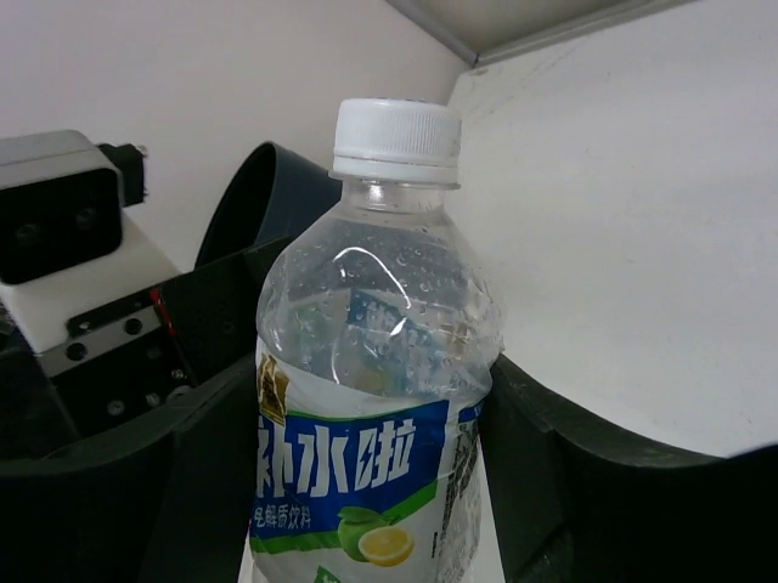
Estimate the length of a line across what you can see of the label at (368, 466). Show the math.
Actual size ≈ 5.2 cm
Endpoints: (258, 462), (472, 471)
Apparent size = √((472 - 258)² + (471 - 462)²) = 214 px
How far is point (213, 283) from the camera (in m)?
0.192
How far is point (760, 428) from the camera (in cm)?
31.2
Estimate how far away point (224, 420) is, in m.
0.102
